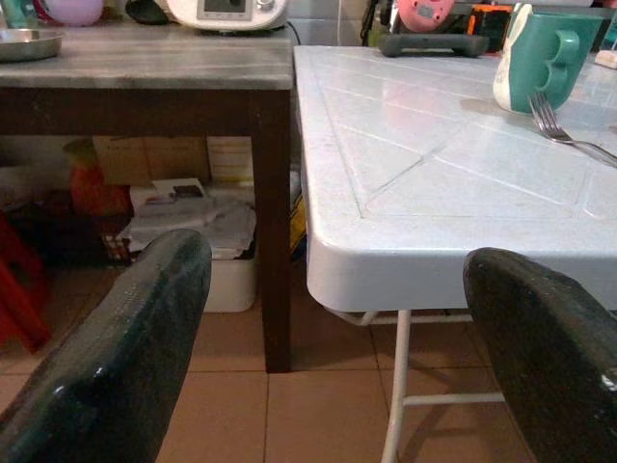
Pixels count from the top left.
### Tell me the distance from the camera to the spot at pixel (145, 184). [millimeters] Number only.
1128

### Ranking the spot at pixel (586, 435) and the spot at pixel (531, 165) by distance from the camera, which comes out farther?
spot at pixel (531, 165)

### Which one's further back, the spot at pixel (244, 444) or the spot at pixel (136, 343)?
spot at pixel (244, 444)

### how far the spot at pixel (431, 21) from the spot at pixel (136, 343)
[millimeters] Number only.
858

### How far from the camera would you say the spot at pixel (431, 21) is, in millimeters? Number only.
760

### What's the as-the-crow-flies distance from the spot at pixel (531, 165) to the spot at pixel (145, 184), in millimeters? Number only.
1055

### How far away from the viewer does the spot at pixel (54, 332) sit, in millimeters? Number only.
1044

